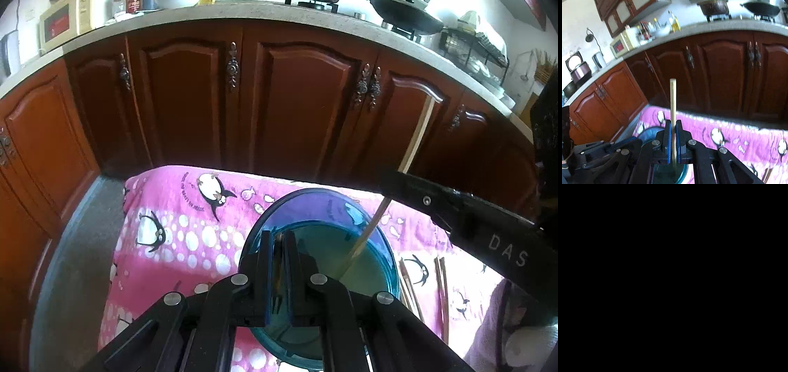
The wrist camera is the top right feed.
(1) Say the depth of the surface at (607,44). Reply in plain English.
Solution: Close to 1.197 m.
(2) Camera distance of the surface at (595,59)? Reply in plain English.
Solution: I'd estimate 0.833 m.
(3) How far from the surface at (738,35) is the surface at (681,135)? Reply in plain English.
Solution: Roughly 0.562 m in a straight line.
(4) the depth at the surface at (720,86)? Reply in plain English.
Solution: The depth is 0.650 m.
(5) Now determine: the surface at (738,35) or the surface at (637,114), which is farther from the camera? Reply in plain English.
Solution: The surface at (637,114).
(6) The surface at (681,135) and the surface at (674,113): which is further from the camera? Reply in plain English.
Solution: I'd go with the surface at (674,113).
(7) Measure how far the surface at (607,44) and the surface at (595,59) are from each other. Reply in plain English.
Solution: approx 0.560 m
